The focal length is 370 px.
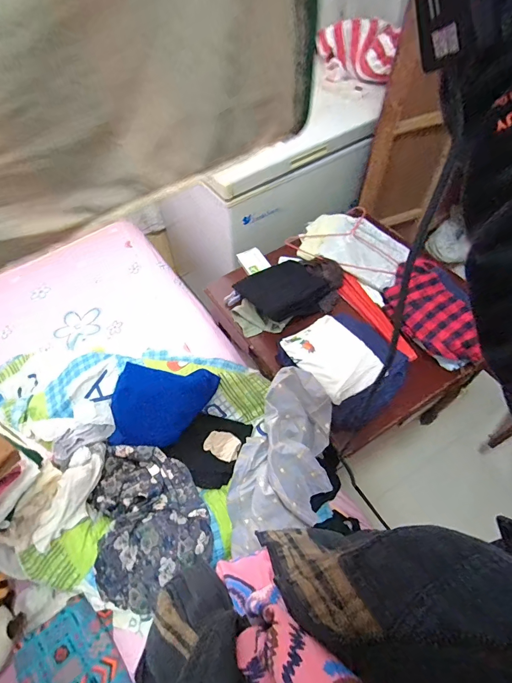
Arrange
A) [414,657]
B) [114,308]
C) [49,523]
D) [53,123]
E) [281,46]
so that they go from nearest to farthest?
[414,657]
[53,123]
[281,46]
[49,523]
[114,308]

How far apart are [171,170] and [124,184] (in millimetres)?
40

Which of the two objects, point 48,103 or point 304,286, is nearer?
point 48,103

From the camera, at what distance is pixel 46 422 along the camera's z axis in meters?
0.947

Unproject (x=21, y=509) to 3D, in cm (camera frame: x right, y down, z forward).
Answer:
(-51.3, 36.8, 75.3)

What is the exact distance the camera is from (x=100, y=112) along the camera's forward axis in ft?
0.831

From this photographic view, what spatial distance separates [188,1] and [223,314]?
877 mm

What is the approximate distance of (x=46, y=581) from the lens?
781 mm

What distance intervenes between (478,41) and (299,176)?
1153mm

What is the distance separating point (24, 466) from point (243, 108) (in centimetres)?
79.5

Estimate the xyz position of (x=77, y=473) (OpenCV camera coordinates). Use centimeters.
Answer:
(-40.5, 30.1, 79.4)

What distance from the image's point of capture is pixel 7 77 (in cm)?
20.9

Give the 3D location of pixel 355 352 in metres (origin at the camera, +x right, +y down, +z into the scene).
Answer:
(0.251, 0.030, 0.953)

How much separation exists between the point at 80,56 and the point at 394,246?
1.092 metres

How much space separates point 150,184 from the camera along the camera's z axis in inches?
11.94

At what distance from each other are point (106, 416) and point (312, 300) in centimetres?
65.5

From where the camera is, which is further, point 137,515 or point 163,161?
point 137,515

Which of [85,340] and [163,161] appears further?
[85,340]

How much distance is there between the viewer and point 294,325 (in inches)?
40.68

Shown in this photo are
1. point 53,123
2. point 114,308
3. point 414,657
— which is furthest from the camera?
point 114,308

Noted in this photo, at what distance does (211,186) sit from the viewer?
3.779 feet

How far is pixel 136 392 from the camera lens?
95.3 cm

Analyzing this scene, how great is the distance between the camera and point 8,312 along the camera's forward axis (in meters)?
1.321
